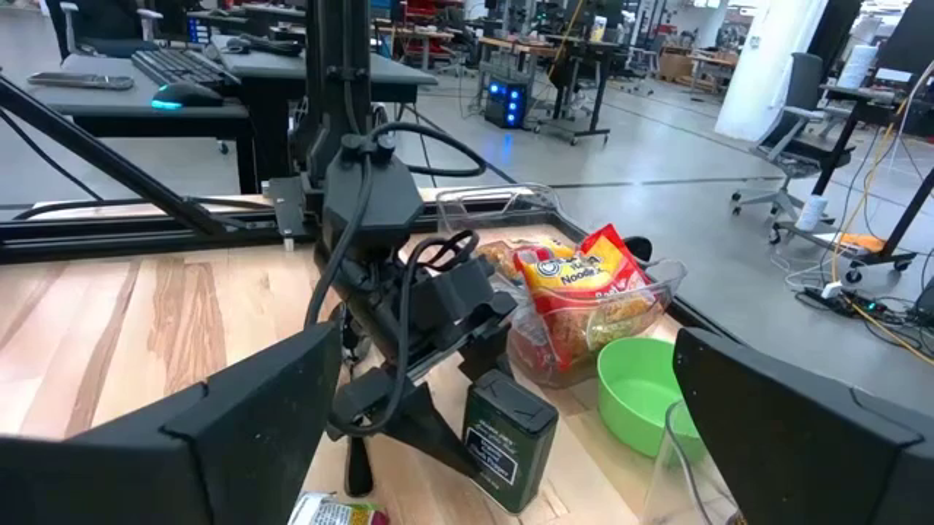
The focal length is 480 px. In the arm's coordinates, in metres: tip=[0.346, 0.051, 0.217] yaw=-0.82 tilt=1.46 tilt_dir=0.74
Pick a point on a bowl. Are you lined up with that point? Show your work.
Bowl: pixel (639, 391)
Where the gripper would land if it went straight down: below the picture
Gap right in the picture: about 0.172 m
Gap up in the picture: about 0.255 m
Picture right, in the arm's axes = (cos(yaw), sin(yaw)) = (cos(-0.82), sin(-0.82)) = (0.682, -0.731)
Picture up, in the arm's axes = (-sin(yaw), cos(yaw)) = (0.731, 0.682)
Move = gap right * picture right + gap up * picture up = 0.172 * (0.682, -0.731) + 0.255 * (0.731, 0.682) = (0.304, 0.048) m
New position = tip + move = (0.346, 0.051) + (0.304, 0.048) = (0.650, 0.099) m
Length of the move = sqrt(0.304^2 + 0.048^2) = 0.308 m
Lined up (within 0.02 m)? 0.308 >= 0.02, so no
